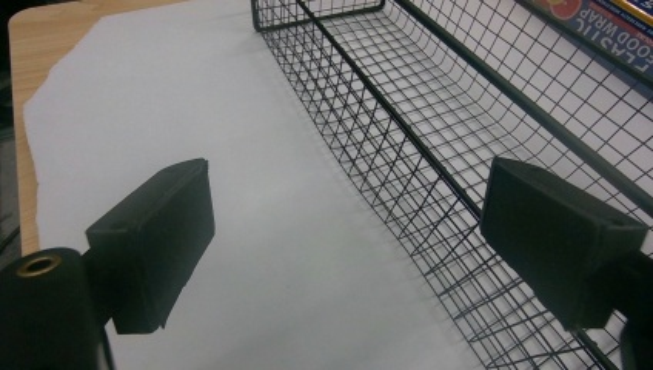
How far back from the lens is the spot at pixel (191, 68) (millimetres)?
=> about 281 mm
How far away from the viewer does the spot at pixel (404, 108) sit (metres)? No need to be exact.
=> about 0.28 m
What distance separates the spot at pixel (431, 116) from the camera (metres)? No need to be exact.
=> about 0.27 m
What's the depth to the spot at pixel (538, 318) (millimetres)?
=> about 184 mm
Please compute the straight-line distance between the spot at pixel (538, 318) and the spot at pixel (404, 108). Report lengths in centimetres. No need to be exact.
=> about 17 cm
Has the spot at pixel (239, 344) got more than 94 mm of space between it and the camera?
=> yep
